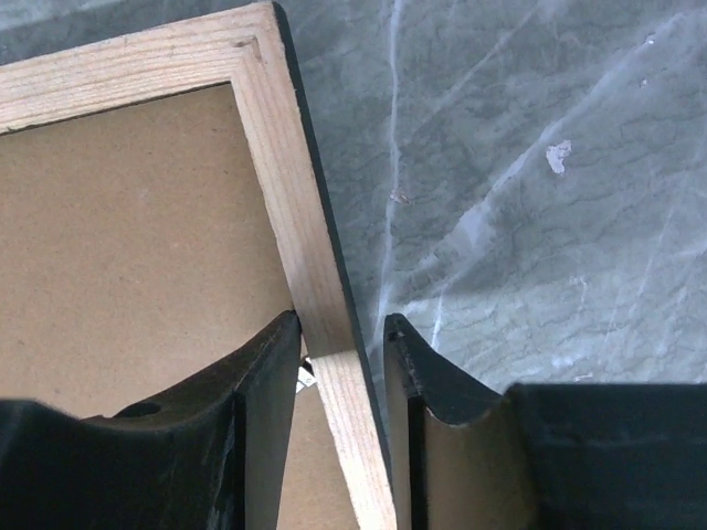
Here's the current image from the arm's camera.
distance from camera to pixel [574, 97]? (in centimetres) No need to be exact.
14 centimetres or so.
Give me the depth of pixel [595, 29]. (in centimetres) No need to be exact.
Estimated at 13 centimetres.
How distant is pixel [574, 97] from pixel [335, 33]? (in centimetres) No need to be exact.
It comes to 7 centimetres.
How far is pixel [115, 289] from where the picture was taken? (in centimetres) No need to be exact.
That's 16 centimetres.
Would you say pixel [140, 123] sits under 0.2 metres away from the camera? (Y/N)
Y
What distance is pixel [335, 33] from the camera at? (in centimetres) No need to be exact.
Looks like 13 centimetres.
